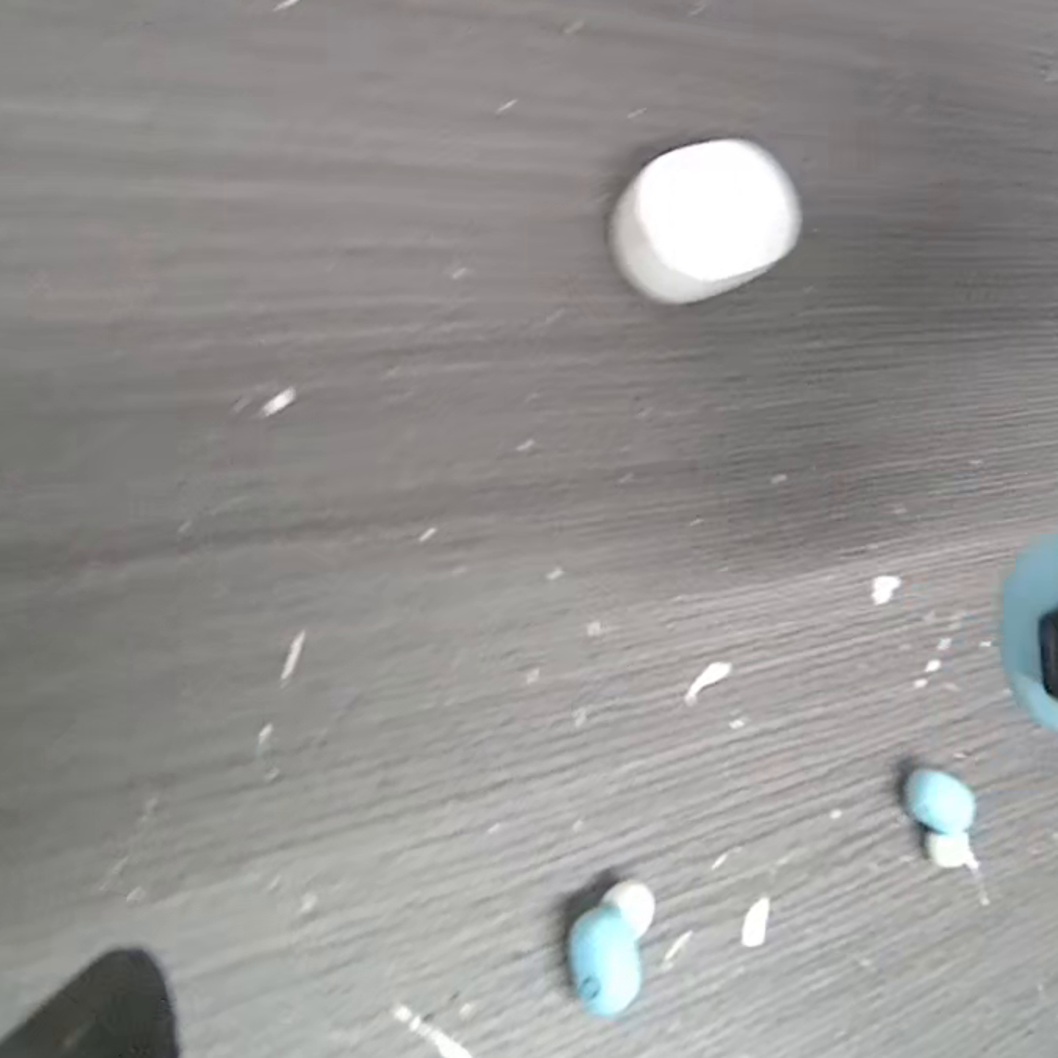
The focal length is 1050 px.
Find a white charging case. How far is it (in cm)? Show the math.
Position in the image: (703, 218)
Edge pixels: (675, 147), (729, 290)
Span in pixels = √((729 - 675)² + (290 - 147)²) = 153 px
Actual span ≈ 4.4 cm
Distance = focal length · actual span / span in pixels = 1050 · 4.4 / 153 = 30.2 cm
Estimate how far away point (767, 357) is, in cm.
34.3
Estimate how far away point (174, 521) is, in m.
0.237
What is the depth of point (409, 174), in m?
0.295
